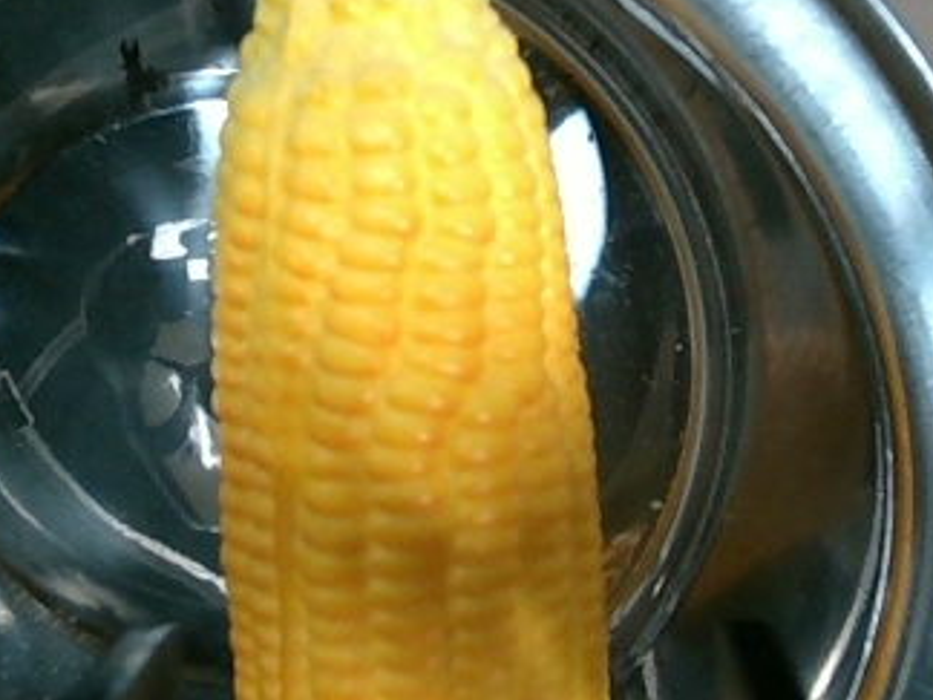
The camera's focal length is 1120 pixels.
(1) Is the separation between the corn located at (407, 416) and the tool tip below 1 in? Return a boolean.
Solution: False
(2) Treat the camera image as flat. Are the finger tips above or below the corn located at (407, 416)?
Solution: Below
